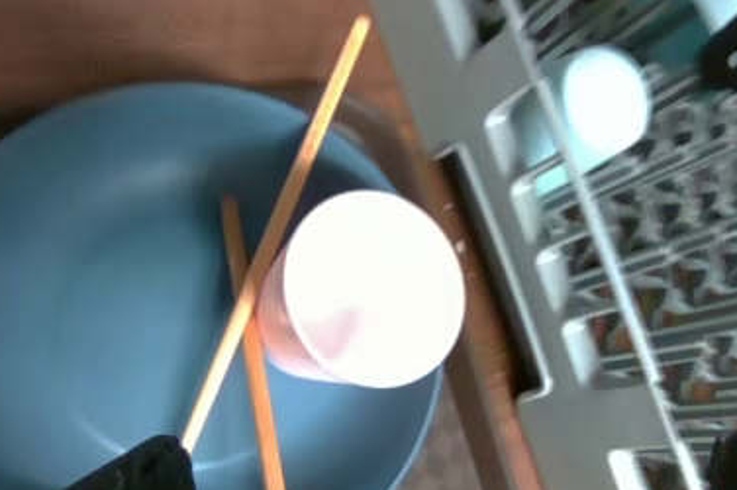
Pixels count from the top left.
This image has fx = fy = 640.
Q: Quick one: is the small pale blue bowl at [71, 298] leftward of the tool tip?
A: Yep.
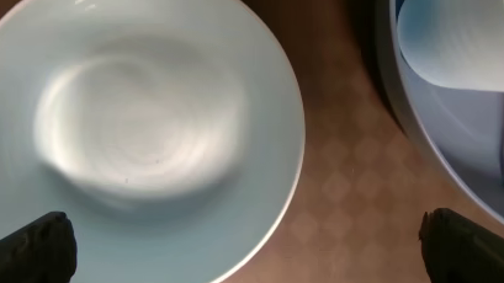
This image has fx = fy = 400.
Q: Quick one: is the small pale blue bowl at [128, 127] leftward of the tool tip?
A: Yep.
